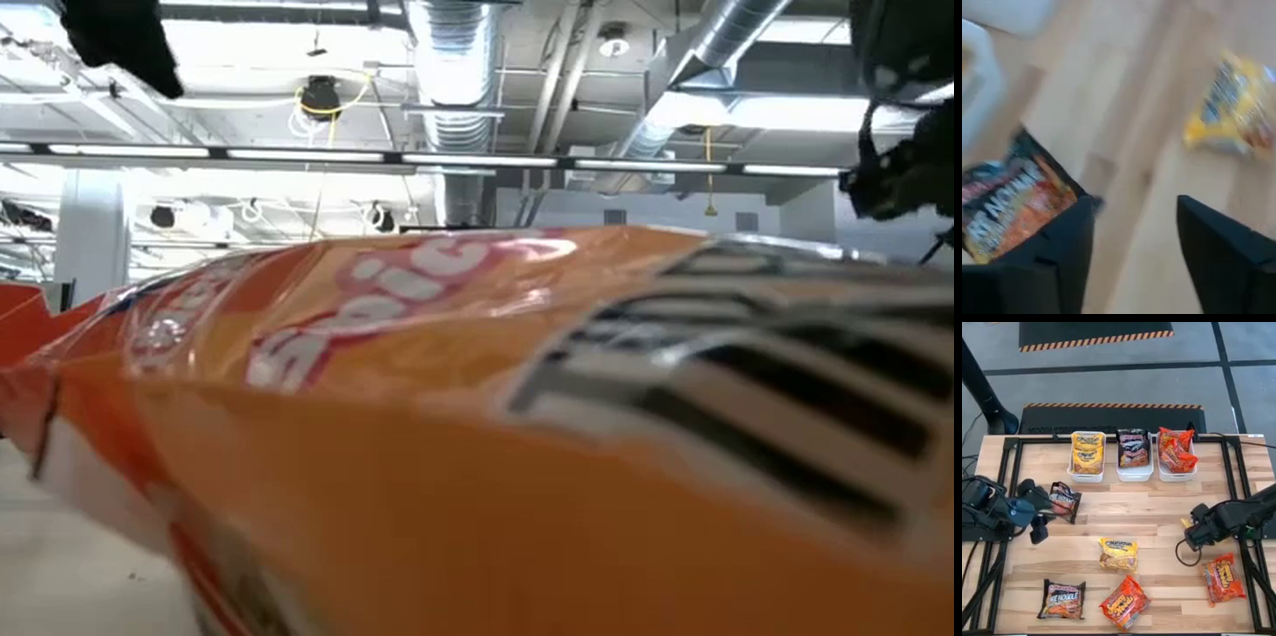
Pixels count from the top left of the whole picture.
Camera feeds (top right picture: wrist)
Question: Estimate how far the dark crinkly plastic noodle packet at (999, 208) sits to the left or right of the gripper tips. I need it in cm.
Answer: 11.1cm left.

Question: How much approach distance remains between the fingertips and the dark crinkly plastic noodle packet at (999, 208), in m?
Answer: 0.134m.

